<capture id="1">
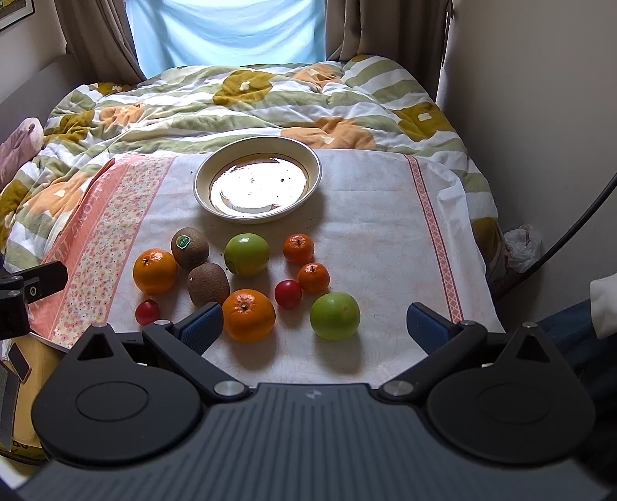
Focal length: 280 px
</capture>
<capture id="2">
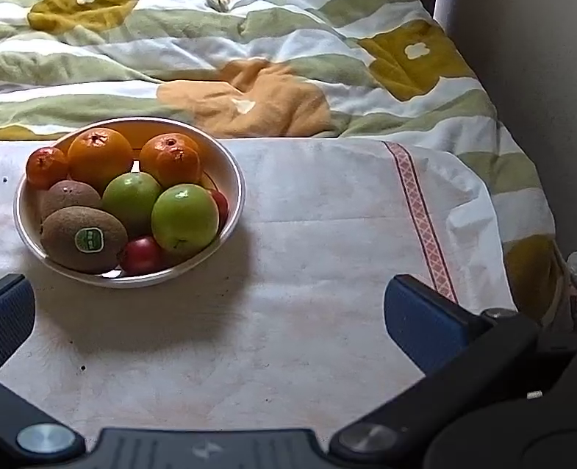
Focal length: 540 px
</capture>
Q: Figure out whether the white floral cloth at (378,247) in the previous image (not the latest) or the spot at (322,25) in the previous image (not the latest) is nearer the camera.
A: The white floral cloth at (378,247) in the previous image (not the latest)
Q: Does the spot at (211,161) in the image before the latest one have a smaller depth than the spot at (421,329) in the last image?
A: No
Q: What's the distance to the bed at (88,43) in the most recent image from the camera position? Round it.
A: 96 centimetres
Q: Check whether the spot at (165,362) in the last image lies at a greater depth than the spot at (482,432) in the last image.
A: Yes
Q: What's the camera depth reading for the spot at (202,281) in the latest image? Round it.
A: 44 centimetres
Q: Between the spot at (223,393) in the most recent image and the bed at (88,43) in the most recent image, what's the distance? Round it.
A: 83 centimetres
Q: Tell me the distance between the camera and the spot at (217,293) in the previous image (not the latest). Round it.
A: 30 centimetres
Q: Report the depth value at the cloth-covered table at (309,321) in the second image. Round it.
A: 43 centimetres
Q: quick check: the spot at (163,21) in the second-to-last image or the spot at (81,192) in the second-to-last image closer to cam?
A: The spot at (81,192) in the second-to-last image
